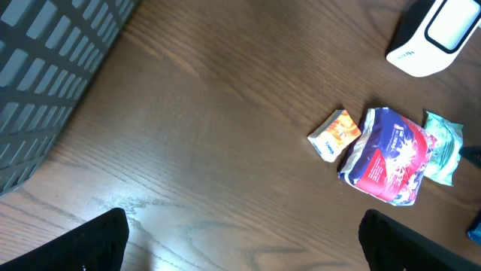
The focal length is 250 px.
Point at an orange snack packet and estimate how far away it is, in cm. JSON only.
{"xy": [338, 132], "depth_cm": 38.3}
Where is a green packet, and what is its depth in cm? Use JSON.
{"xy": [440, 127], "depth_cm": 43.7}
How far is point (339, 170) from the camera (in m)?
0.42
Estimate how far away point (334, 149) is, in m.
0.39
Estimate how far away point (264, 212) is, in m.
0.40
